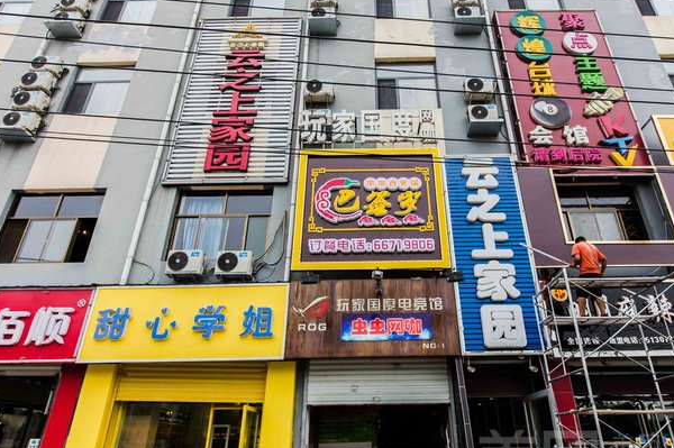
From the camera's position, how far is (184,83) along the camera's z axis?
11915 millimetres

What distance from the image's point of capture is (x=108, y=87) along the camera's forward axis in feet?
40.9

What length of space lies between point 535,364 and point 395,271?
3.51m

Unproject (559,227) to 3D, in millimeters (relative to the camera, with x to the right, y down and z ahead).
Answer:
(5210, 79, 9173)

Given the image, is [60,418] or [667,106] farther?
[667,106]

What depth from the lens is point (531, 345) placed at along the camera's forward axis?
803 centimetres

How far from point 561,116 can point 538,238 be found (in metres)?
3.66

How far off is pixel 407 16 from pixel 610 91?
21.8ft

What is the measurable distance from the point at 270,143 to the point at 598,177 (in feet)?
28.2

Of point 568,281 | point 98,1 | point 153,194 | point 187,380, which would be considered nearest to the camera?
point 568,281

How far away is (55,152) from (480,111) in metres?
11.4

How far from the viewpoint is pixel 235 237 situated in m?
10.2

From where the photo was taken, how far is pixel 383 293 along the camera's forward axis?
8598 millimetres

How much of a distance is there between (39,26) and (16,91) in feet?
10.6

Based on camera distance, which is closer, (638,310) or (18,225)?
(638,310)

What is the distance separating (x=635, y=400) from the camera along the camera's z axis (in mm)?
8382

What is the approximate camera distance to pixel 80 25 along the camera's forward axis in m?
13.3

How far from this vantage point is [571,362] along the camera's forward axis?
8.13 m

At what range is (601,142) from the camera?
10.0m

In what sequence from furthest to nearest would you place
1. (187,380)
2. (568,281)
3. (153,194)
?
(153,194) → (187,380) → (568,281)

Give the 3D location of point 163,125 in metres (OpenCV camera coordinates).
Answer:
(-4.72, -2.70, 11.31)

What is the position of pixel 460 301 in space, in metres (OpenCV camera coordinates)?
(2.67, 1.67, 8.57)

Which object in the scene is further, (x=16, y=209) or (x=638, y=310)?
(x=16, y=209)
